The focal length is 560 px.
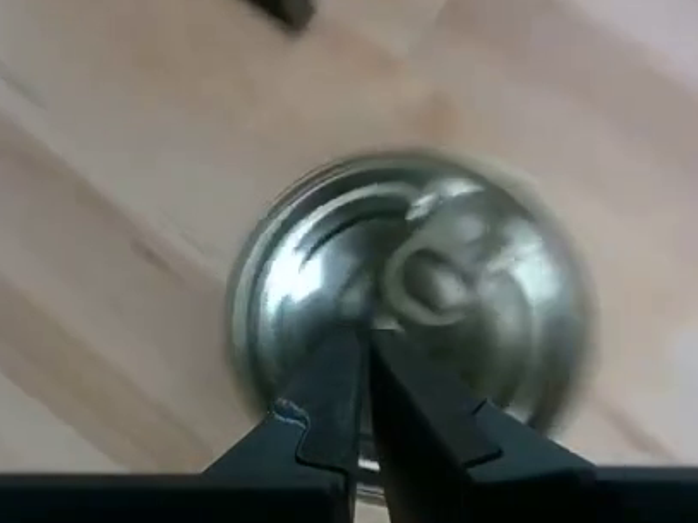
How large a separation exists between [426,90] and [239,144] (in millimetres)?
62

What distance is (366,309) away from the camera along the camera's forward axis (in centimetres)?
15.5

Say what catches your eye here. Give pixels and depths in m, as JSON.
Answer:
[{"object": "tin", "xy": [410, 302], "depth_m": 0.154}]

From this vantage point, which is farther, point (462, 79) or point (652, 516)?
point (462, 79)

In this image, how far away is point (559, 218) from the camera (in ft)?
0.567

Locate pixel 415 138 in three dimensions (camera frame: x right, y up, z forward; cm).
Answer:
(2.1, 3.8, 17.6)

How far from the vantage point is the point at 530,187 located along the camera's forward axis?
173mm

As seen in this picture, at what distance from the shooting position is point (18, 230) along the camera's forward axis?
0.184 m

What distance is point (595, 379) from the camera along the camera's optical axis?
17.3cm

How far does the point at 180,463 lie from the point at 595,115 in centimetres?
17.1

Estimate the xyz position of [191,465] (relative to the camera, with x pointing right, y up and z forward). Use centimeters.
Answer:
(-5.2, -6.7, 18.0)

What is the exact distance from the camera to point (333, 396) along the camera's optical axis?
76 mm

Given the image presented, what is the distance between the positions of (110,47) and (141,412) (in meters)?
0.123

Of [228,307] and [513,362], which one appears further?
[228,307]

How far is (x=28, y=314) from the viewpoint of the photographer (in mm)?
184

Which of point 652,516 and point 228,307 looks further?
point 228,307

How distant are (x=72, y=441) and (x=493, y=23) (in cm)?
19.3

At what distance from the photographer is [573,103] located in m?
0.173
